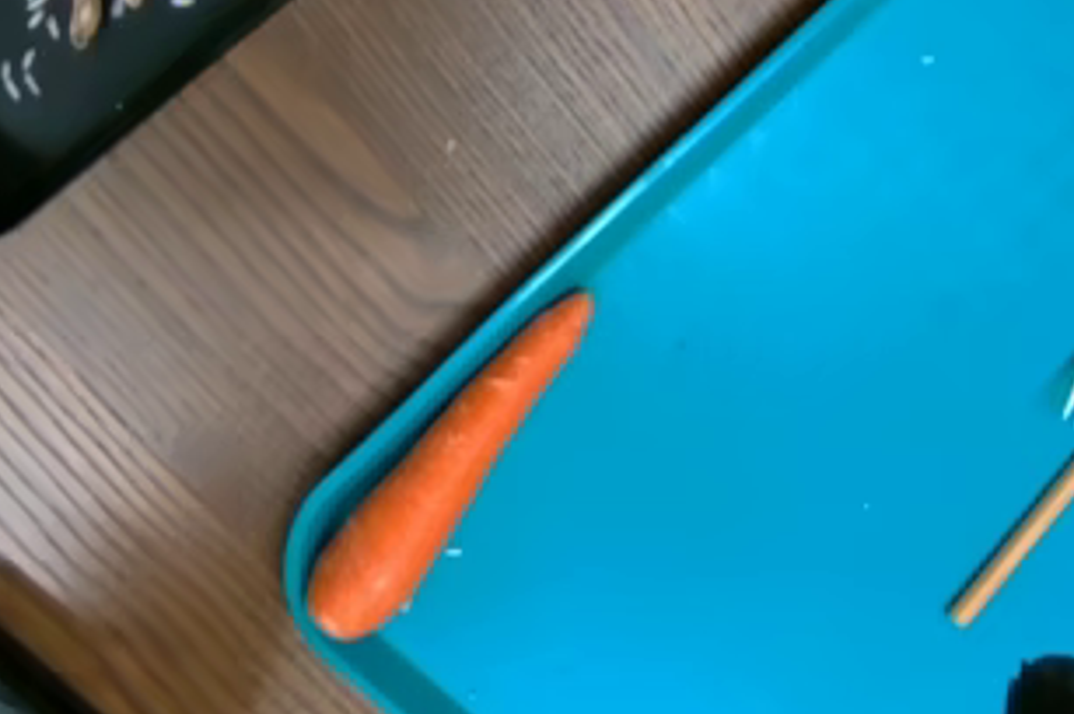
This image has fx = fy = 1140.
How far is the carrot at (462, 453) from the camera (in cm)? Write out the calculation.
Real size: about 13.6 cm
Opposite edges: (322, 629), (589, 296)
Size in pixels = sqrt((589 - 322)^2 + (629 - 296)^2) = 427 px
Distance from the camera = focal length * real size / size in pixels = 1140 * 13.6 / 427 = 36.3 cm
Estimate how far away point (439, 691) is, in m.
0.402
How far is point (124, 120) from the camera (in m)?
0.341
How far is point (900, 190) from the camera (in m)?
0.365
